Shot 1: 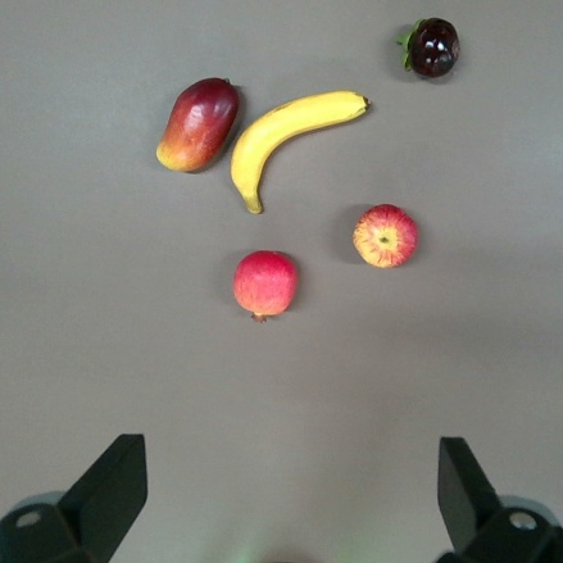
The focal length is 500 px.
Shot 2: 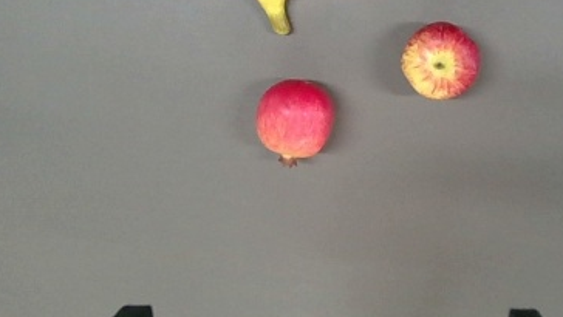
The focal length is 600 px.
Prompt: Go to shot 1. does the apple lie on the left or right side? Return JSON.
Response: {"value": "right"}

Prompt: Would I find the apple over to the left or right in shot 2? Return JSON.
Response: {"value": "right"}

